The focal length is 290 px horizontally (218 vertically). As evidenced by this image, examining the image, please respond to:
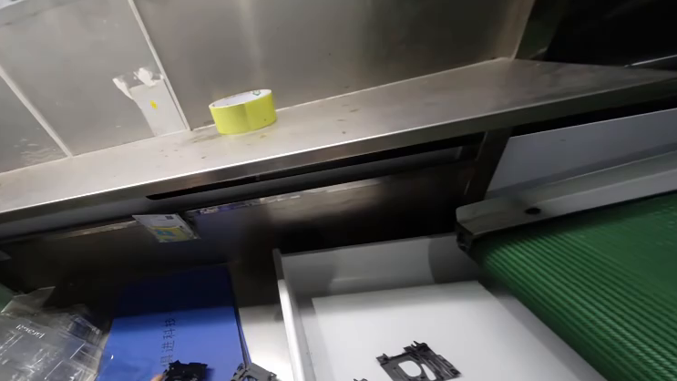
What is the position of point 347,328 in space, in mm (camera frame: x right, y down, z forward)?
(21, 306, 485)

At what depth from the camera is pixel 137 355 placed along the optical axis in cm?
37.9

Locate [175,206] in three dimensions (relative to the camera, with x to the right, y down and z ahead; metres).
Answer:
(-0.311, 0.033, 0.506)

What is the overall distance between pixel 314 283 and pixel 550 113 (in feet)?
1.438

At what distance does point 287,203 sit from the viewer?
0.614 metres

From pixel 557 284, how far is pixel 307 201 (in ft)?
1.229

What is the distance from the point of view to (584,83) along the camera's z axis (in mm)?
374

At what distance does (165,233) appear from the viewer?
0.504 metres

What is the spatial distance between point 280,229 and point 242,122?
1.213ft

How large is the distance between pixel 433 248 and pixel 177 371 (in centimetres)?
53.0

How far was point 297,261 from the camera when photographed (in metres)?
0.563

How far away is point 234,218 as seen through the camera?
597 mm

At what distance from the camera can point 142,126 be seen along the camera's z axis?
39.8 cm

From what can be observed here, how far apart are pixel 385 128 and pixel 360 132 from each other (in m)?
0.022

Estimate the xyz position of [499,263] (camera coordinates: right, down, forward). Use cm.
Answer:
(19.8, 13.2, 46.6)

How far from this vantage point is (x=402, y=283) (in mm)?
600

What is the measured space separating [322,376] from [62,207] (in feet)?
1.572

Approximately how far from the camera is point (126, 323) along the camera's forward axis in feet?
1.438
